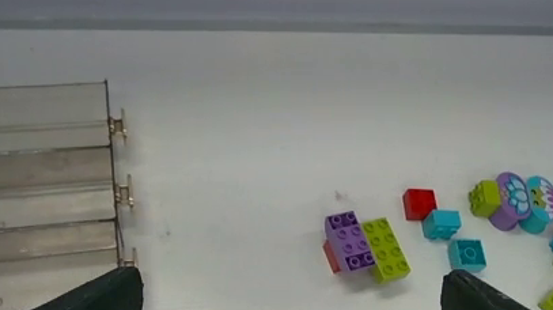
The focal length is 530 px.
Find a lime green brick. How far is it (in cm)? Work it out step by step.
Position in the image: (391, 265)
Endpoints: (374, 220), (394, 279)
Apparent size = sqrt((394 - 374)**2 + (279 - 220)**2) = 62 px
Actual size ~ 6.4 cm
Depth = focal length * actual size / apparent size = 530 * 6.4 / 62 = 54.7 cm
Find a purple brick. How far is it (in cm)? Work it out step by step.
Position in the image: (347, 238)
Endpoints: (335, 214), (359, 268)
Apparent size = sqrt((359 - 335)**2 + (268 - 214)**2) = 59 px
Actual size ~ 5.9 cm
Depth = focal length * actual size / apparent size = 530 * 5.9 / 59 = 53.0 cm
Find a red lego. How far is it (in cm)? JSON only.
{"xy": [419, 200], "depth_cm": 58.9}
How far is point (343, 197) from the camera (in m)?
0.595
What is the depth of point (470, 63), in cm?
74.5
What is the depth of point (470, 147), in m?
0.670
